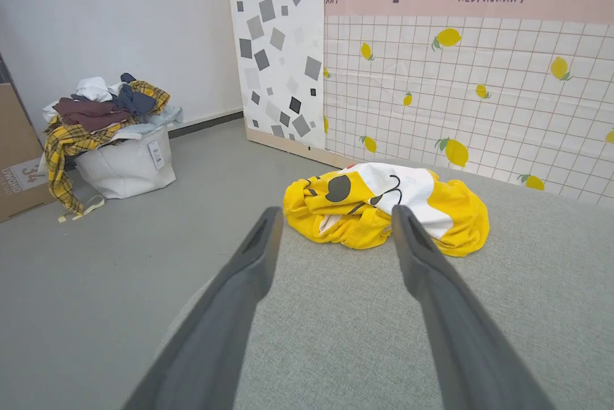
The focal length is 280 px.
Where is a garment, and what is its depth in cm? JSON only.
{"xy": [340, 203], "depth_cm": 31.5}
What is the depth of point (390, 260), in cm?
30.8
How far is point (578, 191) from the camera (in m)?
0.815
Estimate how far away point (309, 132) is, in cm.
130.5
